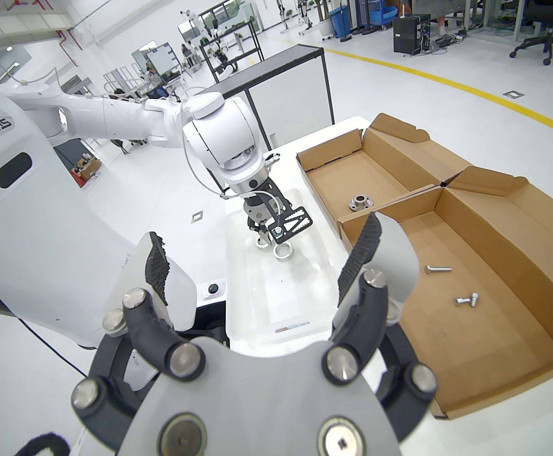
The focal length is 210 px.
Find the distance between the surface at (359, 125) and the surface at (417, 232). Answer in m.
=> About 0.514m.
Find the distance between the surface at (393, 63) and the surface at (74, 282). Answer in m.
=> About 3.960m.
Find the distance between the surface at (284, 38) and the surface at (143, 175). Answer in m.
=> About 4.364m.
